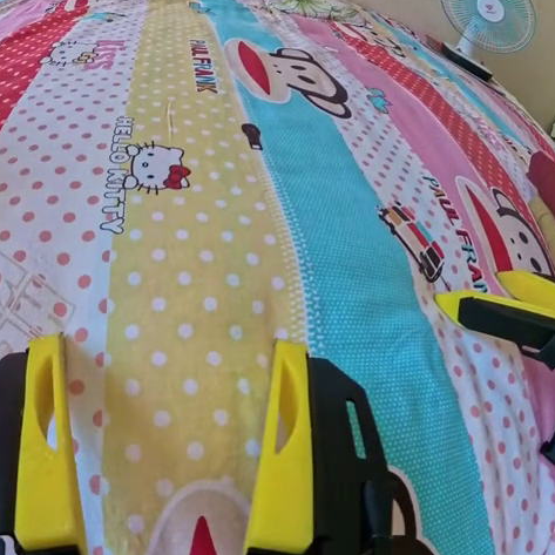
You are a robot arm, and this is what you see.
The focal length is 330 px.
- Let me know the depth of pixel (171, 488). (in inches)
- 5.2 in
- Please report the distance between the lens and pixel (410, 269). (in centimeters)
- 30.3 cm
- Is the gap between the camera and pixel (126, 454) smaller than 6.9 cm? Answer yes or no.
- no
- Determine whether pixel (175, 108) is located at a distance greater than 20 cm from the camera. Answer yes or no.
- yes
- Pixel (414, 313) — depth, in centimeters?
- 26.9 cm
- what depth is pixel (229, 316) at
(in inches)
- 7.9 in
